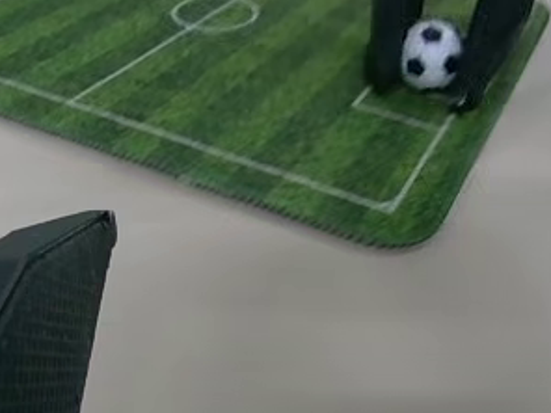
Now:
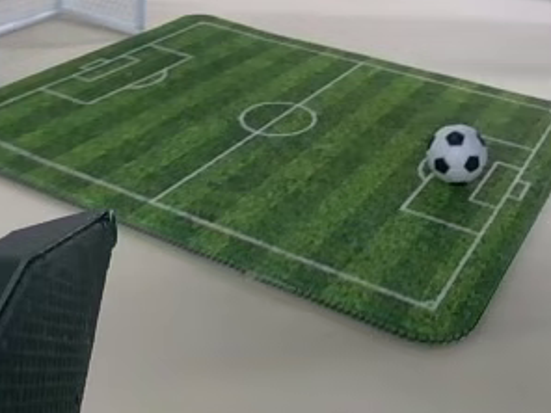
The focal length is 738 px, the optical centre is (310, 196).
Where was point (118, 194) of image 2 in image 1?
[30, 95]
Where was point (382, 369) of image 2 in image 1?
[336, 277]
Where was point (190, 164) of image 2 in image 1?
[115, 62]
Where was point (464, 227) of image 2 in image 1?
[424, 123]
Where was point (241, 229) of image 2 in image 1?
[173, 130]
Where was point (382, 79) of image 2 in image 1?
out of view
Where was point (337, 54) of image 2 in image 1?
out of view
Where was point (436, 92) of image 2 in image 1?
out of view
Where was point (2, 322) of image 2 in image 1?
on the gripper
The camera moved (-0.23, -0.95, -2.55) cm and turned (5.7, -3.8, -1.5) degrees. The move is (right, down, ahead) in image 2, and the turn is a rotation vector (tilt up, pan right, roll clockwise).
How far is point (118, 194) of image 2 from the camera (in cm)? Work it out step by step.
Same point in image 1: (30, 95)
Lens distortion: small
Without the rotation = (30, 95) rotated by (-5.7, 3.8, 1.5) degrees = (89, 164)
Shift in y = 164 - 194 = -30 px
Pixels from centre = 164 - 196 = -32 px
Depth = (focal length * move down - pixels from centre * move ahead) / shift = (738 * (-0.95) - (-32) * (-2.55)) / (-30) = (-701.1 - 81.6) / (-30) = -782.7 / (-30) = 26.1 cm
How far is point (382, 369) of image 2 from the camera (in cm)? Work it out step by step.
Same point in image 1: (336, 277)
Lens distortion: small
Without the rotation = (336, 277) rotated by (-5.7, 3.8, 1.5) degrees = (383, 354)
Shift in y = 354 - 369 = -15 px
Pixels from centre = 354 - 196 = 158 px
Depth = (focal length * move down - pixels from centre * move ahead) / shift = (738 * (-0.95) - 158 * (-2.55)) / (-15) = (-701.1 - (-402.9)) / (-15) = -298.2 / (-15) = 19.9 cm
